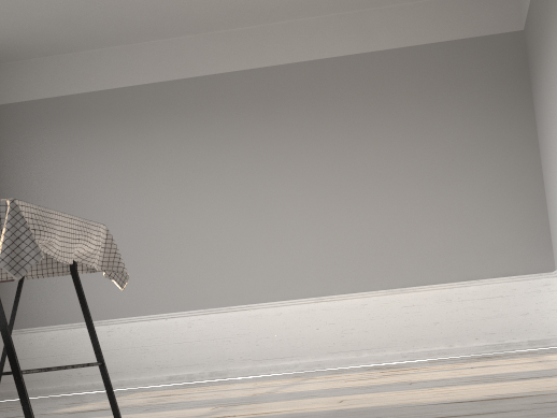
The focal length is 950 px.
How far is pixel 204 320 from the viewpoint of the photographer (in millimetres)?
8069

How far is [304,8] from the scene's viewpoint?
7.97 m

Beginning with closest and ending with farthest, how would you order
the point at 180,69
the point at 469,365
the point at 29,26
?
the point at 469,365
the point at 29,26
the point at 180,69

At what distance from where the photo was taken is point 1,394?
8310 mm

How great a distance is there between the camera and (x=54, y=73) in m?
8.60

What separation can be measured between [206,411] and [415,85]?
4579 millimetres

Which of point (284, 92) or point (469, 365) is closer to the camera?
point (469, 365)

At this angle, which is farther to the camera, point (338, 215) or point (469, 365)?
point (338, 215)

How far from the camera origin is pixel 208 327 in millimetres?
8057

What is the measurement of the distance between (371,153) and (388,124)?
284mm

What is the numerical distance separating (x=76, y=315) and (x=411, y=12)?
153 inches

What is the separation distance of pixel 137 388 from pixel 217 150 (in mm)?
2114

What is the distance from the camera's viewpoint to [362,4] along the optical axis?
26.3 ft

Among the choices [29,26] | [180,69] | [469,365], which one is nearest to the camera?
[469,365]

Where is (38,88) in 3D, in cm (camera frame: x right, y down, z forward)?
(-215, -108, 861)

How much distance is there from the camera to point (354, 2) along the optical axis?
26.1 feet

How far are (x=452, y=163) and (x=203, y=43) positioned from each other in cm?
241

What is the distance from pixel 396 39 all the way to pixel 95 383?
3896 millimetres

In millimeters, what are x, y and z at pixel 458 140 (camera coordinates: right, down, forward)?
(1497, -571, 7861)

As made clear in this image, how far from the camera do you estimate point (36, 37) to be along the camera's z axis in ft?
26.5

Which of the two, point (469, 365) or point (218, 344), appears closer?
point (469, 365)

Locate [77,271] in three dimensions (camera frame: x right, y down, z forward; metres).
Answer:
(-0.78, 0.24, 3.75)

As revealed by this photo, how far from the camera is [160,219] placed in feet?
27.1
